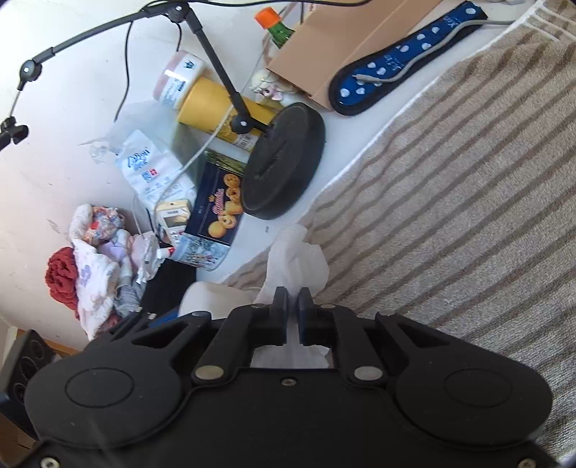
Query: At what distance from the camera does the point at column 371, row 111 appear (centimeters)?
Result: 24 cm.
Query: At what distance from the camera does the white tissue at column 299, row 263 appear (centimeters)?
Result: 14 cm.
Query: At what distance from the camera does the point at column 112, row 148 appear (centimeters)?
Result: 30 cm.
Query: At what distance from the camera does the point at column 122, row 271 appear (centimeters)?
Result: 50 cm.
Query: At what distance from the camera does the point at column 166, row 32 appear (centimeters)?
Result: 32 cm.
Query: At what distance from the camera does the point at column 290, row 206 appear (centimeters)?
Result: 30 cm.
